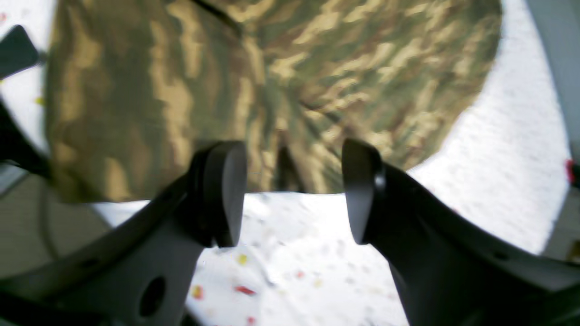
Camera distance of the point at 465,17 in centimeters?
37.9

Say whether the point at 297,180 sits closer to the lens than the point at 103,231 does.
No.

Estimate the camera's range to the table at 290,254. (in centimeters)
25.9

Less than 40 cm from the camera: is that where the point at 18,80 is?
Yes.

